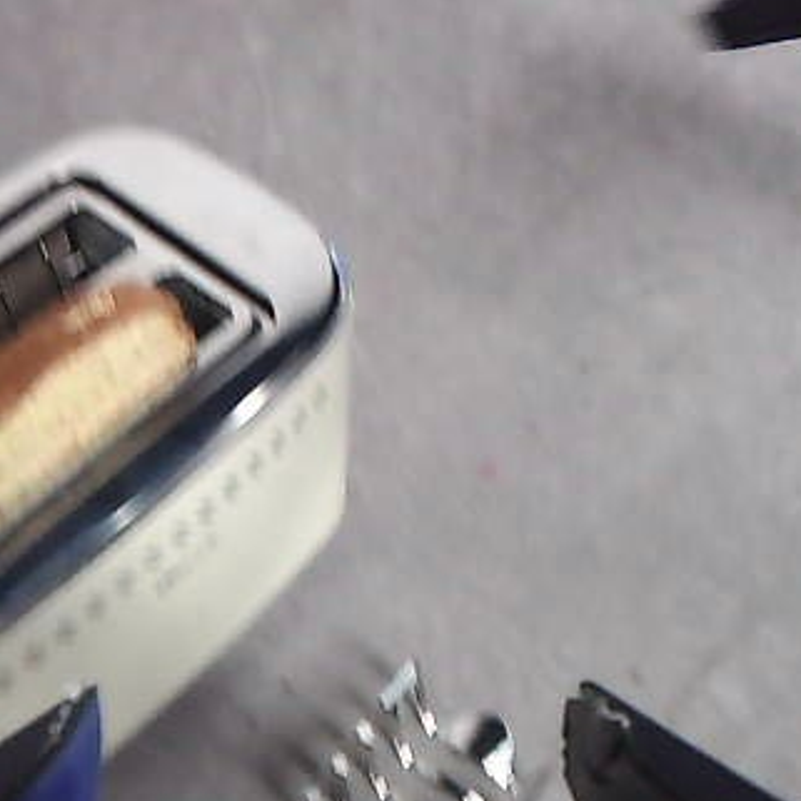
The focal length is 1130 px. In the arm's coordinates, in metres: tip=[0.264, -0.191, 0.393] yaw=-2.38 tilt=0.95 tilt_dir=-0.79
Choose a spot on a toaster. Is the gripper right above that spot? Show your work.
Toaster: at (98, 575)
Spot straight below the gripper: below the picture
Error right in the picture: about -0.088 m
Error up in the picture: about 0.144 m
Picture right, in the arm's axes = (cos(yaw), sin(yaw)) = (cos(-2.38), sin(-2.38)) = (-0.724, -0.690)
Picture up, in the arm's axes = (-sin(yaw), cos(yaw)) = (0.690, -0.724)
Move = error right * picture right + error up * picture up = -0.088 * (-0.724, -0.690) + 0.144 * (0.690, -0.724) = (0.163, -0.044) m
Target = tip + move = (0.264, -0.191) + (0.163, -0.044) = (0.427, -0.235) m
Distance to move = sqrt(0.163^2 + (-0.044)^2) = 0.169 m
Lined up (within 0.02 m)? 0.169 >= 0.02, so no
